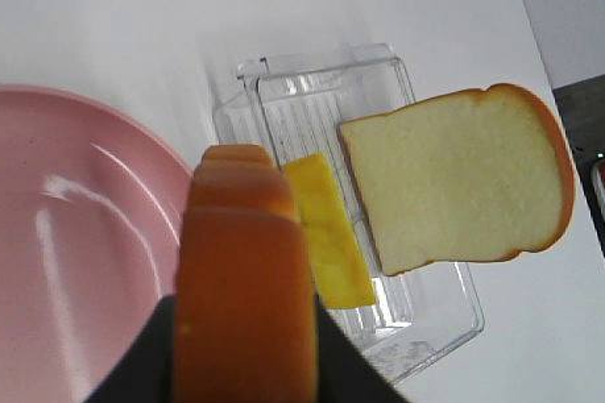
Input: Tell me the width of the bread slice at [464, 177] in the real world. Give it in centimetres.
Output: 13.2 cm
